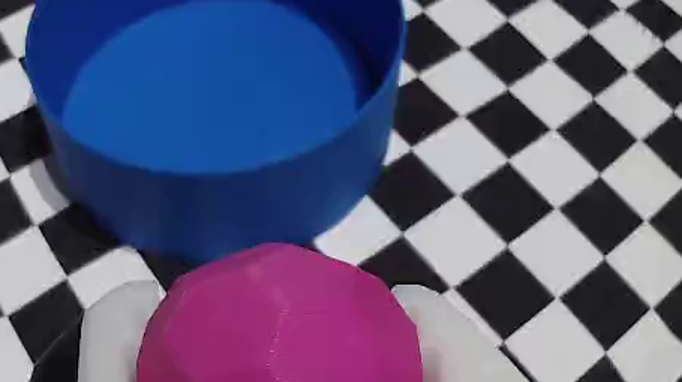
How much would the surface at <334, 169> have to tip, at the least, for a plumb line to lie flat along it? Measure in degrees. 1°
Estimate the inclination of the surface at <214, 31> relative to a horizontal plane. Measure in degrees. 1°
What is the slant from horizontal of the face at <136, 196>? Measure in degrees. 89°
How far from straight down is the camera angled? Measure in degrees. 33°
